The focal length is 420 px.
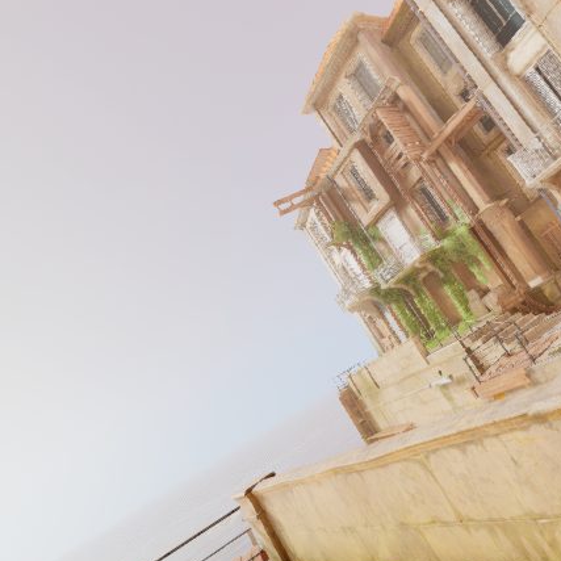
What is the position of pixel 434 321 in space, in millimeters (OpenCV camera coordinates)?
(9227, 2475, 24162)

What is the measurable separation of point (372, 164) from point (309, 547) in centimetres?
2300

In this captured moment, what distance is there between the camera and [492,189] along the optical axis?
21.5m

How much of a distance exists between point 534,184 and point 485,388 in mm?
7006

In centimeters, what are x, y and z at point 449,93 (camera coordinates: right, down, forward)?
(896, -961, 2242)

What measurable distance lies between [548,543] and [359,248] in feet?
84.6

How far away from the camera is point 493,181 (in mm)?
21401

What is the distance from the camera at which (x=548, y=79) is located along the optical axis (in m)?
14.1

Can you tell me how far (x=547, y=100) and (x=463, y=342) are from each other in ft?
29.7

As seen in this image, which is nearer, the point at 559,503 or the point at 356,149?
the point at 559,503

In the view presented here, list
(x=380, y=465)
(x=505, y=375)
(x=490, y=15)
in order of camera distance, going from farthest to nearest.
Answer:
(x=490, y=15)
(x=505, y=375)
(x=380, y=465)

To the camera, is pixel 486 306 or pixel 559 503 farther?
pixel 486 306

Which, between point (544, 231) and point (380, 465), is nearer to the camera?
point (380, 465)

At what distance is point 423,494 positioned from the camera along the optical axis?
294cm

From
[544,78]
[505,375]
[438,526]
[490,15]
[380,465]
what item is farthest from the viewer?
[490,15]

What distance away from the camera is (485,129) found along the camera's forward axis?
852 inches

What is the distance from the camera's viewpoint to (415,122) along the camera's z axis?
22.4 metres

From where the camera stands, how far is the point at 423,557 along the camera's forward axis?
3143 millimetres

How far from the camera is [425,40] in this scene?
23.0 metres

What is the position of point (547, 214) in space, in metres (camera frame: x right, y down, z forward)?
(12.84, -3.10, 19.54)

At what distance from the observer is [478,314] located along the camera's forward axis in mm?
21247

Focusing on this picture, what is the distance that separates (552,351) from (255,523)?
9766 millimetres

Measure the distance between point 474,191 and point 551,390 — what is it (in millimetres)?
20794
